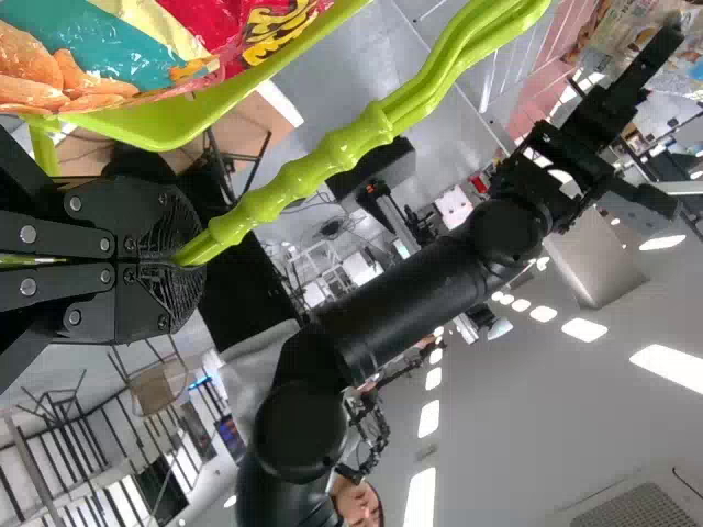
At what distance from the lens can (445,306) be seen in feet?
1.34

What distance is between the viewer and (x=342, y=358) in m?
0.37

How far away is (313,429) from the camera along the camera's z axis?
0.35 m

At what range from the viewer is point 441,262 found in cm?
41.5

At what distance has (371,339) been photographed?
14.98 inches

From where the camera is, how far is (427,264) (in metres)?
0.41

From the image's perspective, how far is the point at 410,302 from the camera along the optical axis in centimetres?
39.6

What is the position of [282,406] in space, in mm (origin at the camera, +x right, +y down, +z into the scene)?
(-57, 123, 359)

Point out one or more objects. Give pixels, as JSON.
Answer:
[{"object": "green handle", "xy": [297, 181]}]

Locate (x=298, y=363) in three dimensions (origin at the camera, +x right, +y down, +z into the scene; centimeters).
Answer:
(-4.7, 9.5, 39.0)

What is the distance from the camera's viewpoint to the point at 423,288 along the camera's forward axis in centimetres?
40.2
